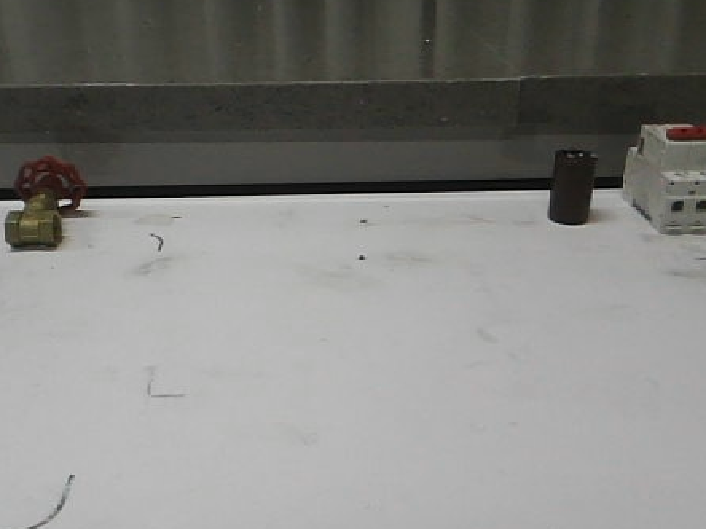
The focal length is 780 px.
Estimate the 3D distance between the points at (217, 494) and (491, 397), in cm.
14.9
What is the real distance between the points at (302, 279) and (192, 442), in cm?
17.7
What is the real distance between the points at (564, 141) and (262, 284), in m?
0.301
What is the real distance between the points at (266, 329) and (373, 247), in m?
0.135
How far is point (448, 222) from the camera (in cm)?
60.9
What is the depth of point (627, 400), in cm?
39.6
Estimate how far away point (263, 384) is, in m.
0.413
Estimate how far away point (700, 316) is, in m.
0.469
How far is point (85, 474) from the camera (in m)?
0.351
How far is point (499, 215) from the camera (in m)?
0.612
